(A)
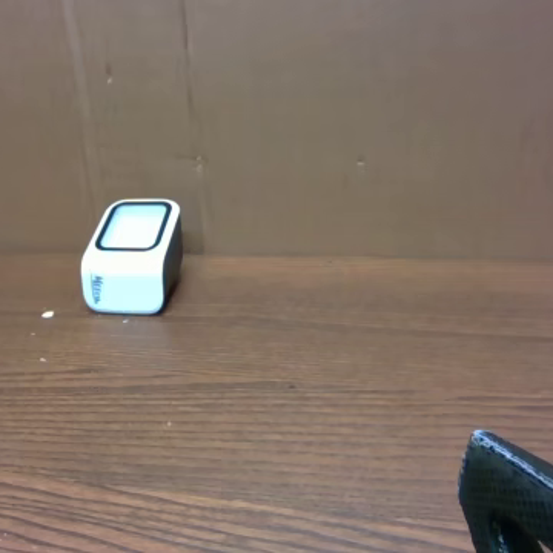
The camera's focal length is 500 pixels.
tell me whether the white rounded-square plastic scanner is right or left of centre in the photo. left
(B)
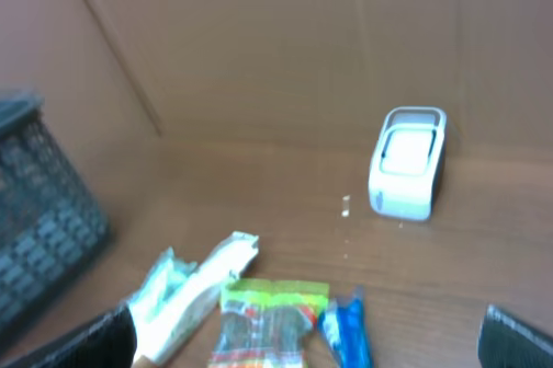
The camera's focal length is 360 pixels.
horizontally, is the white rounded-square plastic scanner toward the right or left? right
